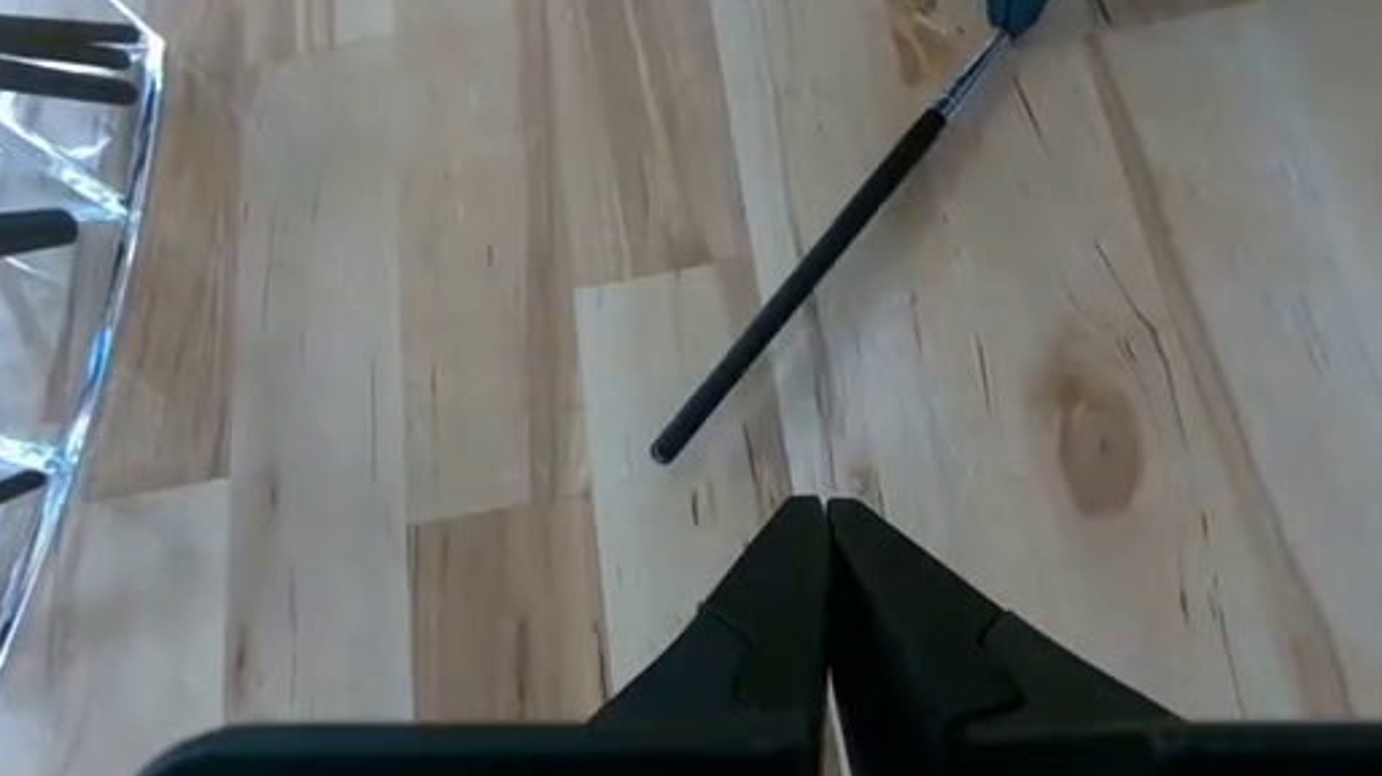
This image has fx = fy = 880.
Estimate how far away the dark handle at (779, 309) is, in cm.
21.1
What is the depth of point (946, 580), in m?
0.082
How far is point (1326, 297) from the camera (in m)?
0.187
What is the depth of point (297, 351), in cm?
21.4
